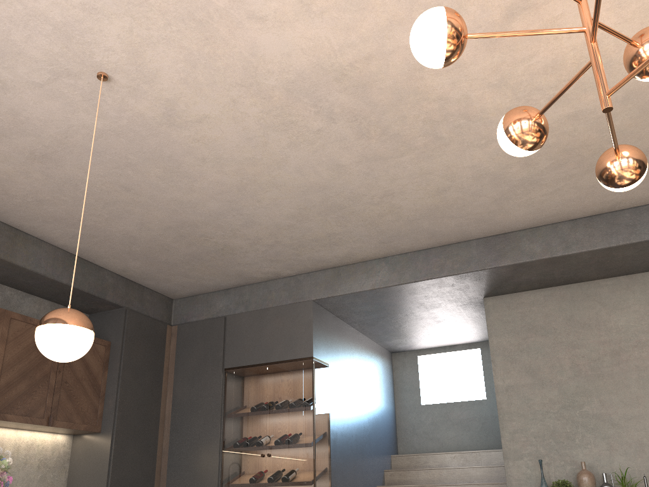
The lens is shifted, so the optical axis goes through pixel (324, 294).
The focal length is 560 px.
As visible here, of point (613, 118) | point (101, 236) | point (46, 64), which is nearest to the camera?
point (46, 64)

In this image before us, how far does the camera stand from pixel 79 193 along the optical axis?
4.07 metres

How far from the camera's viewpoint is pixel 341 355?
5.90 metres

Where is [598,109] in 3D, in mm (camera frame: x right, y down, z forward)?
(1616, -1092, 3299)

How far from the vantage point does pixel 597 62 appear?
5.90ft

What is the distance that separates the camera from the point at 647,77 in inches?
79.9

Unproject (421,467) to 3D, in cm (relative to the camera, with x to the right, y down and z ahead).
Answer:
(115, 203, 660)

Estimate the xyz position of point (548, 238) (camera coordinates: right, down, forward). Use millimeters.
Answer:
(1860, -465, 4647)

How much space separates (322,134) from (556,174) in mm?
1738

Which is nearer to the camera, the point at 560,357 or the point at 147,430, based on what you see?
the point at 560,357

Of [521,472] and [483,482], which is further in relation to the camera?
[483,482]

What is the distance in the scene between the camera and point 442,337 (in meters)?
6.79

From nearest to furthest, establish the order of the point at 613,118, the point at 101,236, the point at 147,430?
the point at 613,118, the point at 101,236, the point at 147,430

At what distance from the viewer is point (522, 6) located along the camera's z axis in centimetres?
259

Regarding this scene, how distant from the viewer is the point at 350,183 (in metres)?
4.02

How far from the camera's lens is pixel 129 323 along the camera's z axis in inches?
217

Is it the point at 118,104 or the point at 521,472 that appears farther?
the point at 521,472

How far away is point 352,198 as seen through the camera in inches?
166

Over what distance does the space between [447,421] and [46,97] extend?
5572 millimetres

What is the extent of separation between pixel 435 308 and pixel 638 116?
2.78 m

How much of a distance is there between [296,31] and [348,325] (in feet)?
12.8

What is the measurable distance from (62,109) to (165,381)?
330cm

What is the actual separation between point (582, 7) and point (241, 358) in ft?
14.4
